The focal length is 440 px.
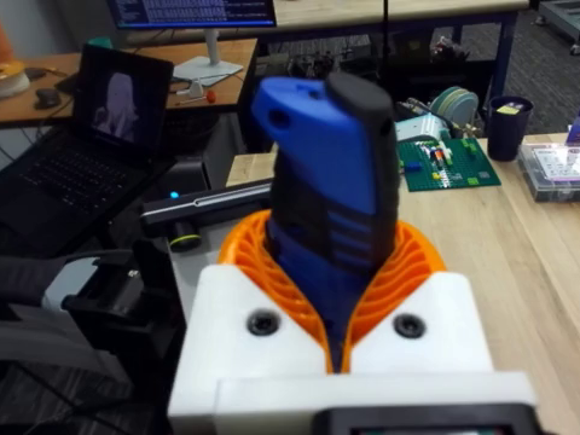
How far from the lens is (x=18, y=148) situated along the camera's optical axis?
2624 millimetres

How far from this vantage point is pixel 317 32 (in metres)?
1.969

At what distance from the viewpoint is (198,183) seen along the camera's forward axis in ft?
4.274

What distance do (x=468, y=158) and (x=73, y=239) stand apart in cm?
70.3

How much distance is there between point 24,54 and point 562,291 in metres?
3.181

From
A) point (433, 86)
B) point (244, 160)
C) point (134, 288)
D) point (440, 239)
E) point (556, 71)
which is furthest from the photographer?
point (556, 71)

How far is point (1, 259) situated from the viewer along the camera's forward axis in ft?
1.383

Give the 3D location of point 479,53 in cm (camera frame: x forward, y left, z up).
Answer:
(314.3, -139.0, 120.7)

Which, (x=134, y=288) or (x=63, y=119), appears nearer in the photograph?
(x=134, y=288)

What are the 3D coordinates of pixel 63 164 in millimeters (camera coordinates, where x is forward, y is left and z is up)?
(938, 460, 108)

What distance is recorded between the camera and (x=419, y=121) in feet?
3.041

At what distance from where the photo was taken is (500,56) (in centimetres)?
197.5

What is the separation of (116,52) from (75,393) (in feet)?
3.837

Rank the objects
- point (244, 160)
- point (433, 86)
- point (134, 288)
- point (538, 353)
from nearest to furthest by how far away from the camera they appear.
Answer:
point (134, 288) < point (538, 353) < point (244, 160) < point (433, 86)

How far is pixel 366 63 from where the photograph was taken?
2.710m

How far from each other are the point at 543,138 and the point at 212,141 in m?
0.935

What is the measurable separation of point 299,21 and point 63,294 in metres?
1.862

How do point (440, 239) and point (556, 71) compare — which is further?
point (556, 71)

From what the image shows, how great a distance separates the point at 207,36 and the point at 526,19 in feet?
11.347

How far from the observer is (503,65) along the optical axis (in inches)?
78.16

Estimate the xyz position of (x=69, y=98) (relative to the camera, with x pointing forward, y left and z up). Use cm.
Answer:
(152.4, 73.0, 39.7)

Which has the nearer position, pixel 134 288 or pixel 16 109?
pixel 134 288

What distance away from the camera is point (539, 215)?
25.66 inches
